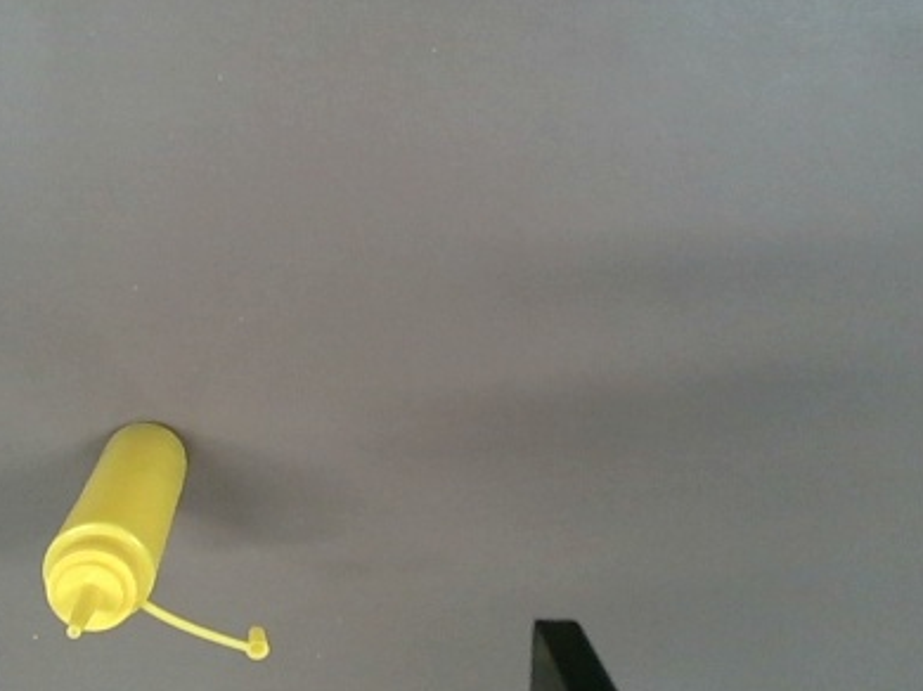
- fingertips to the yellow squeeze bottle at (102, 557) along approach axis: 21 centimeters
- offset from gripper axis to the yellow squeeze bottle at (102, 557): left by 8 centimeters, down by 7 centimeters
